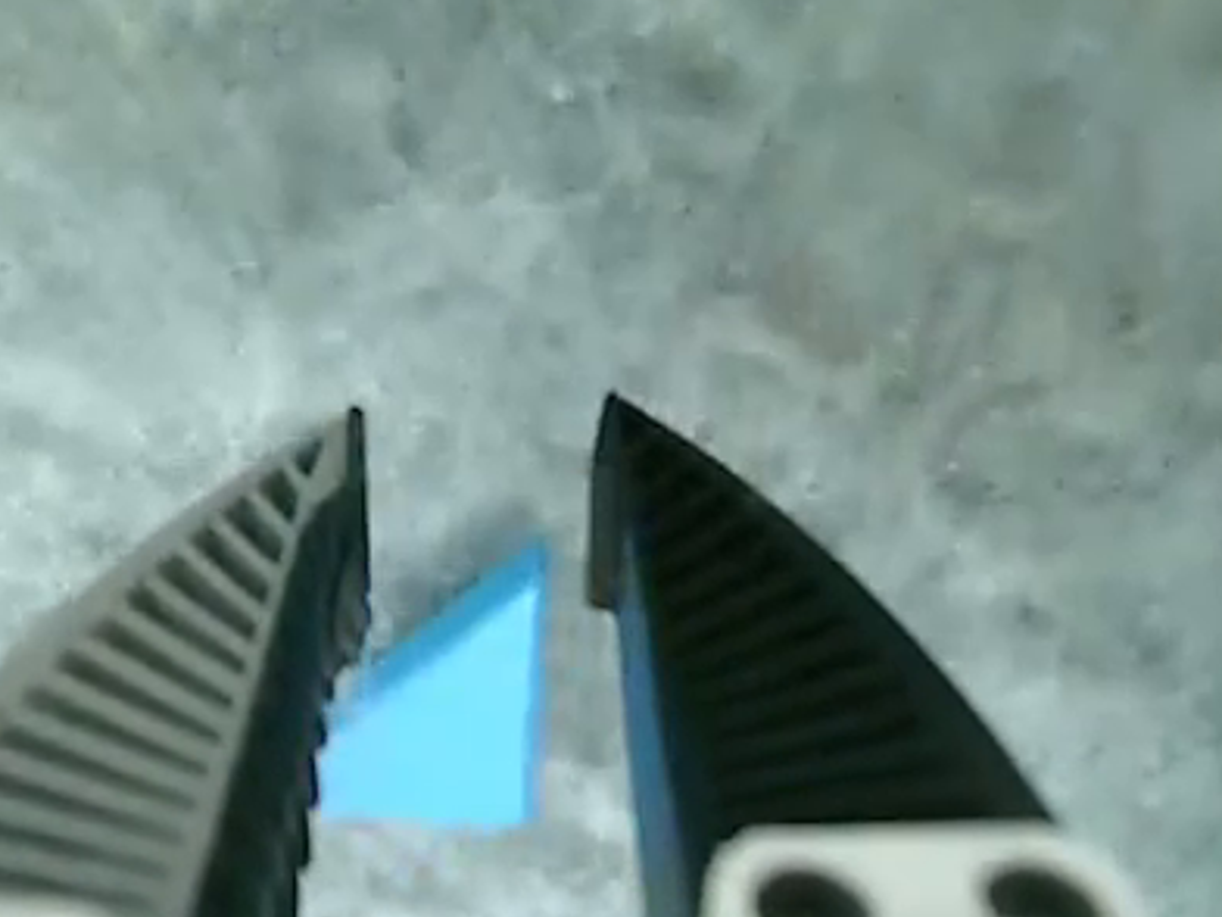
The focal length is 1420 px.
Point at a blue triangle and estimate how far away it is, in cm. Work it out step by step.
Position in the image: (434, 743)
Edge pixels: (355, 683), (539, 688)
Apparent size = √((539 - 355)² + (688 - 683)²) = 184 px
Actual size ≈ 1.9 cm
Distance from the camera = focal length × actual size / apparent size = 1420 × 1.9 / 184 = 14.7 cm
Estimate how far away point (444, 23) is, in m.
0.124
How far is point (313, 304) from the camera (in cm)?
13.4
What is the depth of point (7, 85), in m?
0.127
